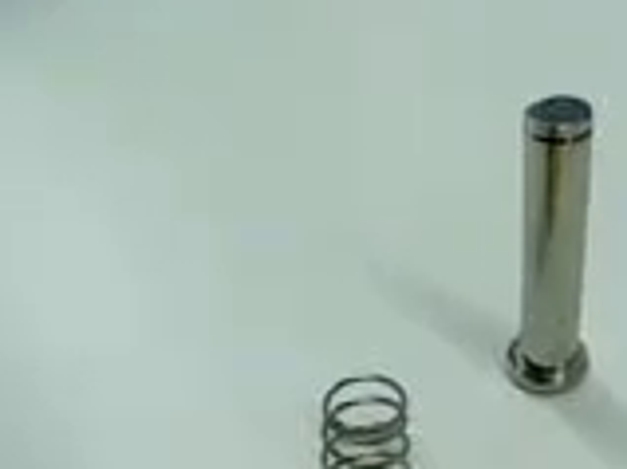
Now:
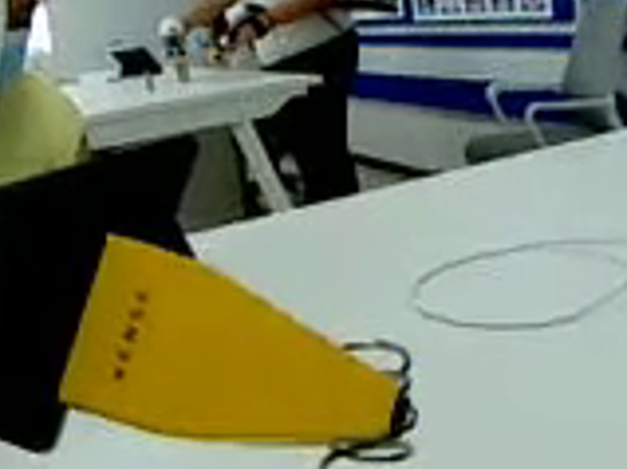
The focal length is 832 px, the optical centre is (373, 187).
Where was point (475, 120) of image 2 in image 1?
out of view
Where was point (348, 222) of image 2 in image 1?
out of view
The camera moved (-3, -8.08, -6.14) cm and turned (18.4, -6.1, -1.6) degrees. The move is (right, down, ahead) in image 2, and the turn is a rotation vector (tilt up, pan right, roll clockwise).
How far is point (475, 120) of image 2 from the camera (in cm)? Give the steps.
In image 1: out of view, so can't triangulate
Depth ≈ 365.7 cm
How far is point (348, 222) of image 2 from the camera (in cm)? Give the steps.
In image 1: out of view, so can't triangulate
Depth ≈ 81.0 cm
